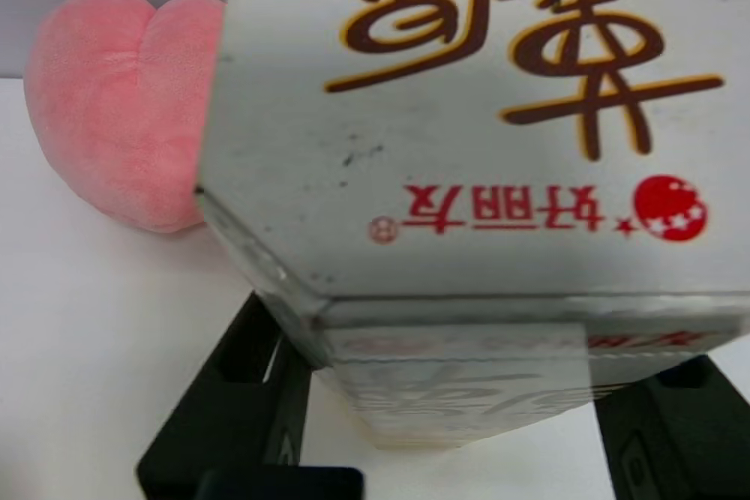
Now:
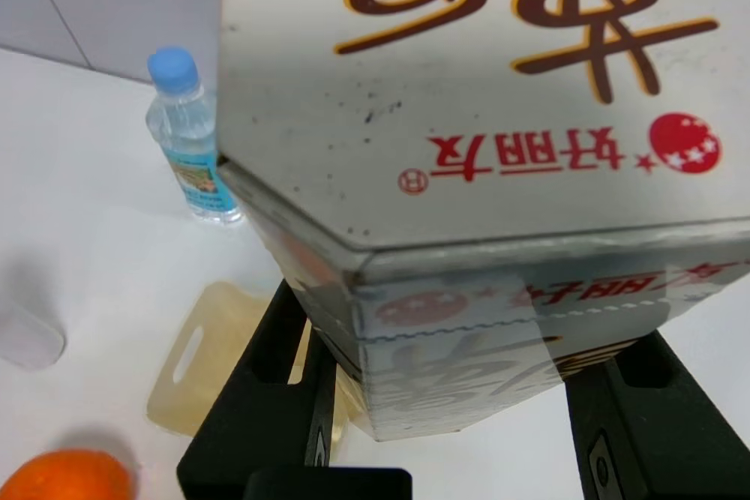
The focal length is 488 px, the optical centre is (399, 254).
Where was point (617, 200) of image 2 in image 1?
moved
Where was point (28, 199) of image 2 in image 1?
out of view
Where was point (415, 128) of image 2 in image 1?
moved
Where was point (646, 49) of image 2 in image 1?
moved
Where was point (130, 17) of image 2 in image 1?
out of view
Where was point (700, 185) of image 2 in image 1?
moved
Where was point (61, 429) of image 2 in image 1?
out of view
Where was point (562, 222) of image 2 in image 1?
moved
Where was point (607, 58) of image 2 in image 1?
moved
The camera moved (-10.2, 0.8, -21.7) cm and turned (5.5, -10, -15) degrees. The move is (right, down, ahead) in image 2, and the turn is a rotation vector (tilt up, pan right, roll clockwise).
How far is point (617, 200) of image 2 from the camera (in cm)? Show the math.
Match in image 1: it moved, so can't triangulate
Depth by eye ≈ 4.8 cm
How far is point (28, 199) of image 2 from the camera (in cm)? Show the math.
Match in image 1: out of view, so can't triangulate
Depth by eye ≈ 48.8 cm
